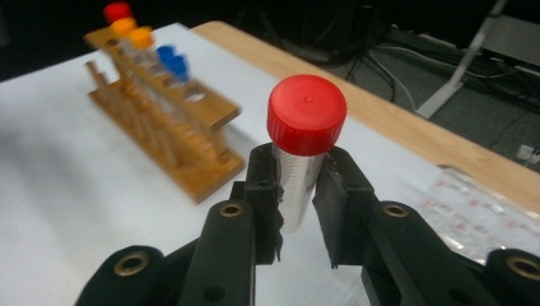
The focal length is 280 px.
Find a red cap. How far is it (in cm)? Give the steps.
Location: (306, 103)
Opposite edges: (306, 75), (306, 154)
Span in pixels = 154 - 75 = 79 px
Real span ≈ 2.0 cm
Depth = focal length × real span / span in pixels = 280 × 2.0 / 79 = 7.1 cm
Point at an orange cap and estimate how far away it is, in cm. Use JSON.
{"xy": [142, 37], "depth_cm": 25.2}
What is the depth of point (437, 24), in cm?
180.6
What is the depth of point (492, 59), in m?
1.63
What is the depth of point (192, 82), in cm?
25.1
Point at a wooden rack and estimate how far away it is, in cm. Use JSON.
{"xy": [185, 143], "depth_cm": 31.3}
